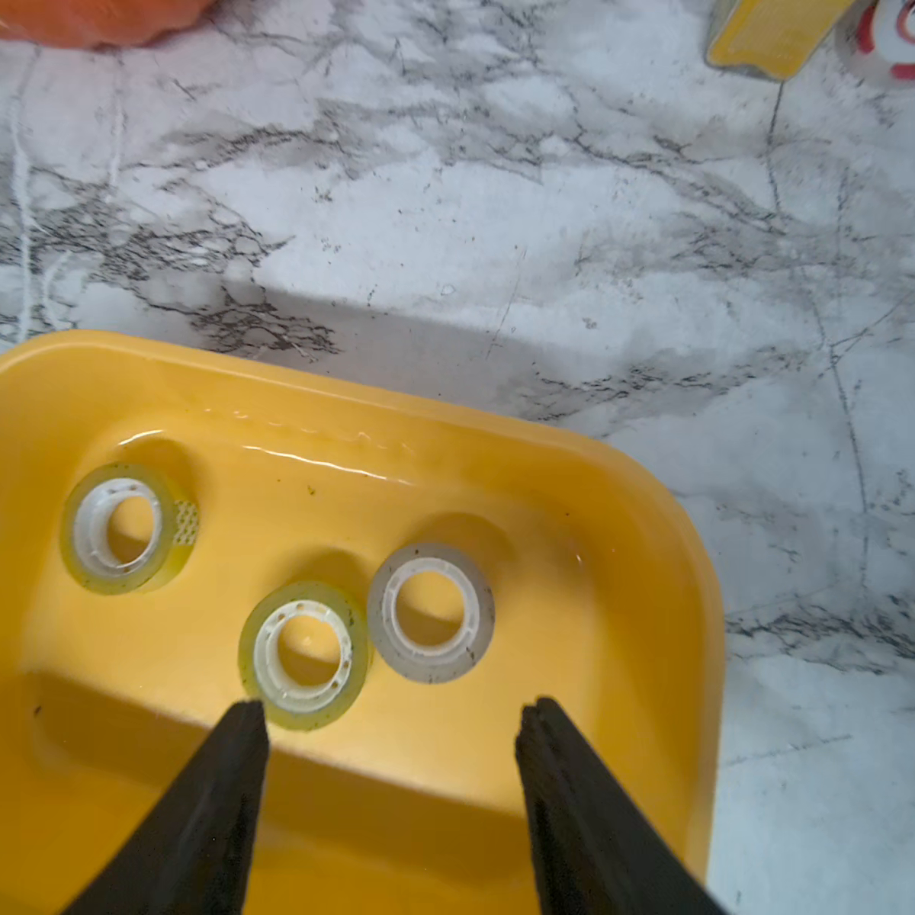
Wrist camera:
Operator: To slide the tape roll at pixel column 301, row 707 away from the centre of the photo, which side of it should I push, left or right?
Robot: Right
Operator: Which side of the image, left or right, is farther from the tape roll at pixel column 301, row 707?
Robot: Right
